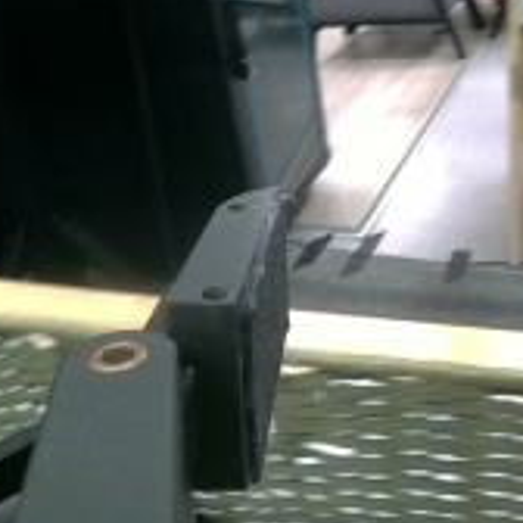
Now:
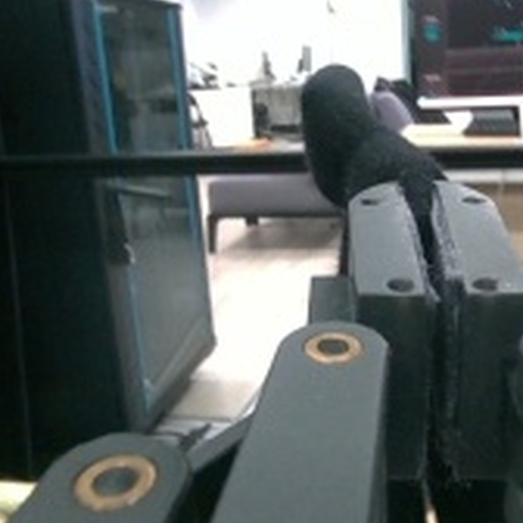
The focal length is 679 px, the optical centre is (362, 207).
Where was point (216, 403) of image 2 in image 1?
[336, 213]
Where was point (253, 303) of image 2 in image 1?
[358, 116]
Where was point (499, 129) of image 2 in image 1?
out of view
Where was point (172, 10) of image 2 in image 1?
out of view
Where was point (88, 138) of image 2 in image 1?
out of view
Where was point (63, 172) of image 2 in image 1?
out of view
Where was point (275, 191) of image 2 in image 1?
out of view
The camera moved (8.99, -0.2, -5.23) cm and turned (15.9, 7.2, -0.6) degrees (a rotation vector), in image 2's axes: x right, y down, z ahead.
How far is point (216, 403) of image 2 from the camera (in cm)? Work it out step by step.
Same point in image 1: (336, 213)
Lens distortion: small
With the camera's turn undone = (336, 213) rotated by (-15.9, -7.2, 0.6) degrees = (245, 408)
Shift in x = 245 - 216 = 29 px
Pixels from centre = 245 - 362 = -117 px
Depth = (focal length · move right - pixels from centre · move ahead) / shift = (679 · 8.99 - (-117) · (-5.23)) / 29 = (6104.21 - 611.91) / 29 = 5492.3 / 29 = 189.4 cm
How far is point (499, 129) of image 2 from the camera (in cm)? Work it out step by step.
Same point in image 1: out of view, so can't triangulate
Estimated depth ≈ 168.1 cm
